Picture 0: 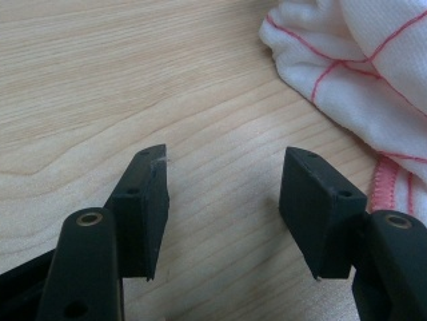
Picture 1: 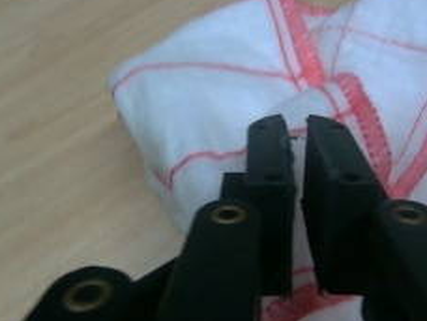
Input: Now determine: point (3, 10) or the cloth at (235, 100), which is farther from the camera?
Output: point (3, 10)
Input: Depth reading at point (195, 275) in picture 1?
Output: 5.9 cm
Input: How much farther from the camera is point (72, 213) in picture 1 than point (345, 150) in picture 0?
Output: 5.7 cm
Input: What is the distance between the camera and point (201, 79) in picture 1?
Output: 14.7 cm
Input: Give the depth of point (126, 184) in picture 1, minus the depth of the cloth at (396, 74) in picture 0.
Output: 8.1 cm
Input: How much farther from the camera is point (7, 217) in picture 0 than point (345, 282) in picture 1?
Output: 2.2 cm
